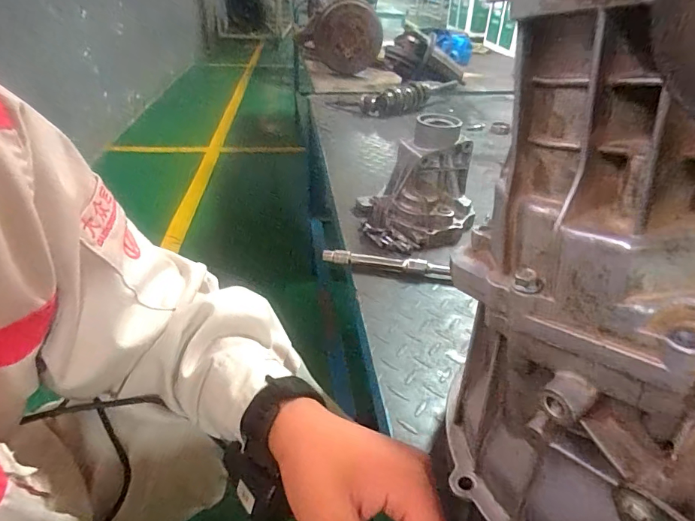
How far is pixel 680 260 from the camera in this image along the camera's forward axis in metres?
0.19

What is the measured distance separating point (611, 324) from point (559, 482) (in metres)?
0.12

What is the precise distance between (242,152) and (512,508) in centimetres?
238.9

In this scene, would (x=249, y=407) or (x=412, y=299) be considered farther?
(x=412, y=299)

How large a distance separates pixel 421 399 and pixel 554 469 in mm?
182

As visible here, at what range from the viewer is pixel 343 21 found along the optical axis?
1494 millimetres

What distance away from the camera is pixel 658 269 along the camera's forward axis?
0.631 feet

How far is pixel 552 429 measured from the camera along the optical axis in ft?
0.83

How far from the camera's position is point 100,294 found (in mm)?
311

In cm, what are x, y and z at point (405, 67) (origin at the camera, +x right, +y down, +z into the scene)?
(18.7, -62.1, 139.6)

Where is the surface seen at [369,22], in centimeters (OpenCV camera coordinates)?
(7.5, -81.4, 148.2)

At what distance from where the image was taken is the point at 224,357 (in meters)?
0.33

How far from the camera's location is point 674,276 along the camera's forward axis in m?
0.19

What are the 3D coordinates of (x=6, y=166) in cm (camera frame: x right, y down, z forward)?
(-17.8, -4.9, 22.6)

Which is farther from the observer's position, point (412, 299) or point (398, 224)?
point (398, 224)

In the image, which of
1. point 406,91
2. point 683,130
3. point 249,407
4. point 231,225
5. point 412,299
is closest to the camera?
point 683,130

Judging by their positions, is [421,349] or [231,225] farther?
[231,225]

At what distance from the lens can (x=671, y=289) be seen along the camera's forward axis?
0.20m

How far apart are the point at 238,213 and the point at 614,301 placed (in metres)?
2.25

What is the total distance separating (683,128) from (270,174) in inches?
92.15

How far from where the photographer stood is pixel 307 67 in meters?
1.68

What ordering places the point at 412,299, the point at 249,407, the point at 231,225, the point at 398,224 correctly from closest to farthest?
the point at 249,407
the point at 412,299
the point at 398,224
the point at 231,225

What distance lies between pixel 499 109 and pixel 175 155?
1.94 m
